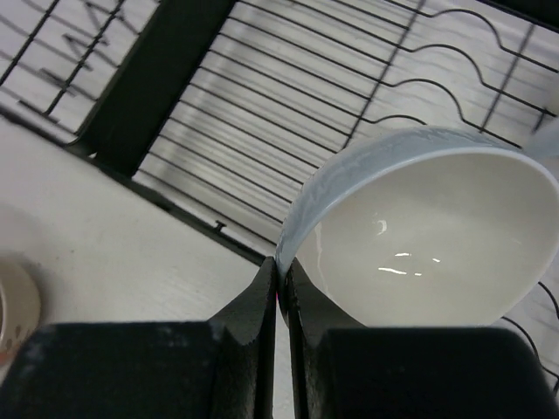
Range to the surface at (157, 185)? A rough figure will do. About 31 cm from the camera.
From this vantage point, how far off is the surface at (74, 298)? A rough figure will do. Roughly 31 cm from the viewpoint.
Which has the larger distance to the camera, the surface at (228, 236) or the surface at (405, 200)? I think the surface at (228, 236).
